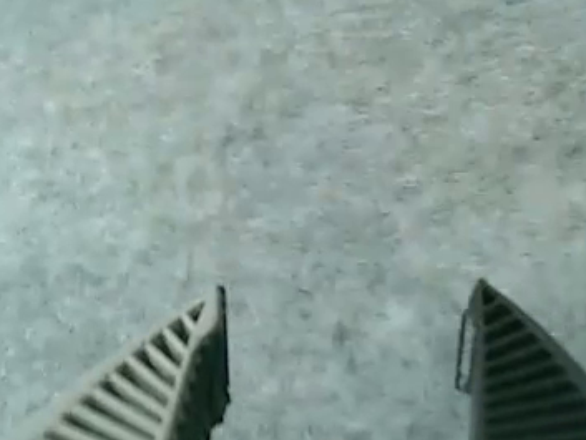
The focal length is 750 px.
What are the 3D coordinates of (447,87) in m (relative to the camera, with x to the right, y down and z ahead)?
(0.046, -0.040, 0.221)

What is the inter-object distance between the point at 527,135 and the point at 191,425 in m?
0.14

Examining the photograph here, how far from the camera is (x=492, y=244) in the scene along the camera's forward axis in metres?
0.19

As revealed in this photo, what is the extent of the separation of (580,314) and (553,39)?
0.09 meters

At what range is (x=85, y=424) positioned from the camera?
94 millimetres

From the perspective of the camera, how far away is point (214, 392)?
119mm

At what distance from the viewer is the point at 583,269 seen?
0.596 feet

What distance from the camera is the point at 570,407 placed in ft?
0.31

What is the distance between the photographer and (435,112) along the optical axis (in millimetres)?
219

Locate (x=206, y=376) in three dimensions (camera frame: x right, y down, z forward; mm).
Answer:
(-13, 23, 113)

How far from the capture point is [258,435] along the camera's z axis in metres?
0.19

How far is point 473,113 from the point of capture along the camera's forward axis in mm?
214

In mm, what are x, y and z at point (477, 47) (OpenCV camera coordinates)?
(56, -52, 225)

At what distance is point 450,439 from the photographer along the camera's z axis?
6.83 inches
